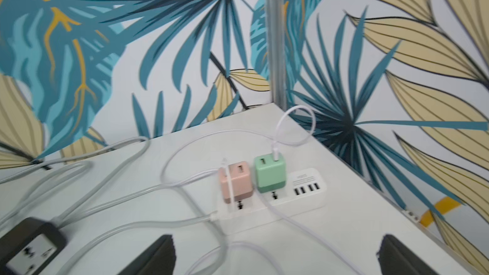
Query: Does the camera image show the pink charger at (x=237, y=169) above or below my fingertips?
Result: Above
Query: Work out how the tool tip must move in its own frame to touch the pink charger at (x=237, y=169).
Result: Left 0.052 metres, down 0.083 metres and forward 0.160 metres
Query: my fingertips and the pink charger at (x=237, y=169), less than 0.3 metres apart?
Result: Yes
